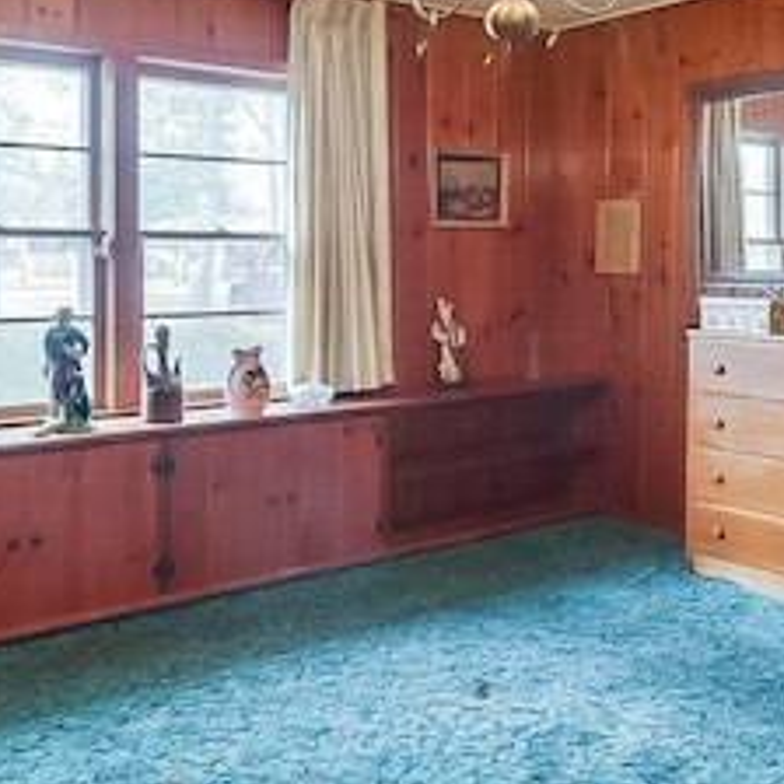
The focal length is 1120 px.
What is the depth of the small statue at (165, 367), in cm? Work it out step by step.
Opposite edges: (161, 322), (163, 424)
Physical size: about 35.7 cm
Apparent size = sqrt((163 - 161)^2 + (424 - 322)^2) = 102 px
Distance from the camera = focal length * physical size / apparent size = 1120 * 35.7 / 102 = 392.0 cm
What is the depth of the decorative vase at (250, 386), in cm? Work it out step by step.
Opposite edges: (248, 346), (247, 417)
Physical size: about 26.3 cm
Apparent size = sqrt((248 - 247)^2 + (417 - 346)^2) = 71 px
Distance from the camera = focal length * physical size / apparent size = 1120 * 26.3 / 71 = 414.9 cm
